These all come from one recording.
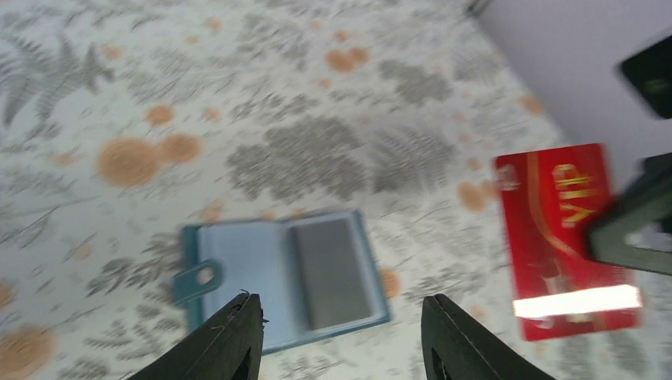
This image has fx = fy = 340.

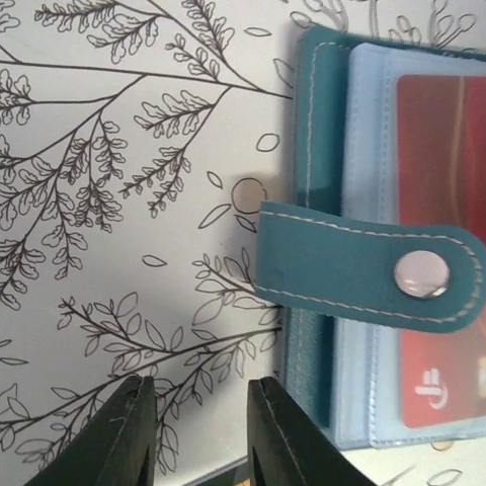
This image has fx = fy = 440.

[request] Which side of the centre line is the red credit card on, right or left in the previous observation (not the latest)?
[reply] Right
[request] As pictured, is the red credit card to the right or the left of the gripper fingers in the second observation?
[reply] Right
